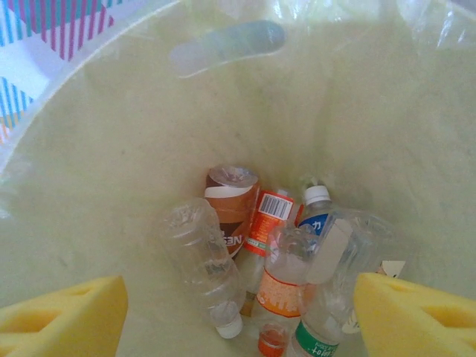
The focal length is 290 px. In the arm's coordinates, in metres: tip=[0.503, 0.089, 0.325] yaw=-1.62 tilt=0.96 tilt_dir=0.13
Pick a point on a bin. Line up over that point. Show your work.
Bin: pixel (111, 149)
Spot straight below the gripper: (296, 315)
Offset right in the image: about -0.115 m
Offset up in the image: about 0.111 m
Image right, in the arm's axes = (cos(yaw), sin(yaw)) = (cos(-1.62), sin(-1.62)) = (-0.049, -0.999)
Image up, in the arm's axes = (-sin(yaw), cos(yaw)) = (0.999, -0.049)
Move = offset right * image right + offset up * image up = -0.115 * (-0.049, -0.999) + 0.111 * (0.999, -0.049) = (0.117, 0.109) m
Target = tip + move = (0.503, 0.089) + (0.117, 0.109) = (0.620, 0.198) m
Distance to move = sqrt(0.117^2 + 0.109^2) = 0.160 m
Lined up before moving (within 0.02 m)? 0.160 >= 0.02, so no
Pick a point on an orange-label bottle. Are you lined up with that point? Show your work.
Orange-label bottle: pixel (270, 213)
Spot straight below the gripper: (296, 315)
Offset right in the image: about -0.019 m
Offset up in the image: about 0.111 m
Image right, in the arm's axes = (cos(yaw), sin(yaw)) = (cos(-1.62), sin(-1.62)) = (-0.049, -0.999)
Image up, in the arm's axes = (-sin(yaw), cos(yaw)) = (0.999, -0.049)
Move = offset right * image right + offset up * image up = -0.019 * (-0.049, -0.999) + 0.111 * (0.999, -0.049) = (0.112, 0.014) m
Target = tip + move = (0.503, 0.089) + (0.112, 0.014) = (0.615, 0.103) m
Distance to move = sqrt(0.112^2 + 0.014^2) = 0.113 m
Lined up (within 0.02 m)? 0.113 >= 0.02, so no
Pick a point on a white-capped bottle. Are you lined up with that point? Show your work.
White-capped bottle: pixel (317, 204)
Spot straight below the gripper: (296, 315)
Offset right in the image: about 0.036 m
Offset up in the image: about 0.125 m
Image right, in the arm's axes = (cos(yaw), sin(yaw)) = (cos(-1.62), sin(-1.62)) = (-0.049, -0.999)
Image up, in the arm's axes = (-sin(yaw), cos(yaw)) = (0.999, -0.049)
Move = offset right * image right + offset up * image up = 0.036 * (-0.049, -0.999) + 0.125 * (0.999, -0.049) = (0.123, -0.042) m
Target = tip + move = (0.503, 0.089) + (0.123, -0.042) = (0.626, 0.047) m
Distance to move = sqrt(0.123^2 + (-0.042)^2) = 0.130 m
Lined up (within 0.02 m)? 0.130 >= 0.02, so no
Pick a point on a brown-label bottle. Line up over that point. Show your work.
Brown-label bottle: pixel (230, 204)
Spot straight below the gripper: (296, 315)
Offset right in the image: about -0.052 m
Offset up in the image: about 0.104 m
Image right, in the arm's axes = (cos(yaw), sin(yaw)) = (cos(-1.62), sin(-1.62)) = (-0.049, -0.999)
Image up, in the arm's axes = (-sin(yaw), cos(yaw)) = (0.999, -0.049)
Move = offset right * image right + offset up * image up = -0.052 * (-0.049, -0.999) + 0.104 * (0.999, -0.049) = (0.106, 0.047) m
Target = tip + move = (0.503, 0.089) + (0.106, 0.047) = (0.609, 0.136) m
Distance to move = sqrt(0.106^2 + 0.047^2) = 0.116 m
Lined up before moving (within 0.02 m)? 0.116 >= 0.02, so no
